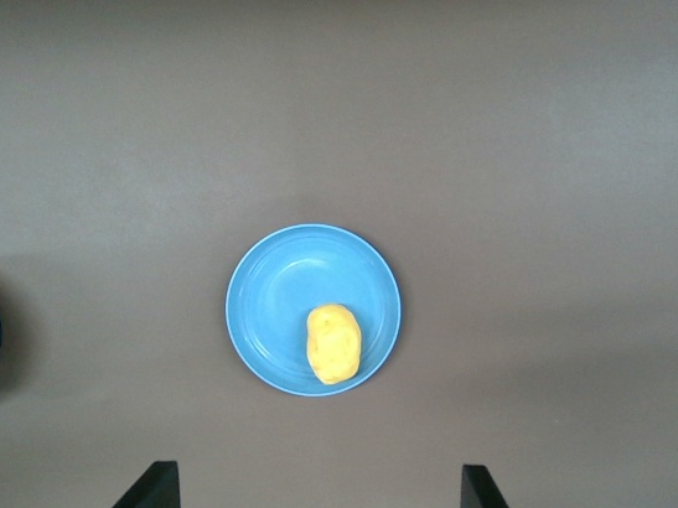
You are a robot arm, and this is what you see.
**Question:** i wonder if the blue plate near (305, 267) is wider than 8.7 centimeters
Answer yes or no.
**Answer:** Yes.

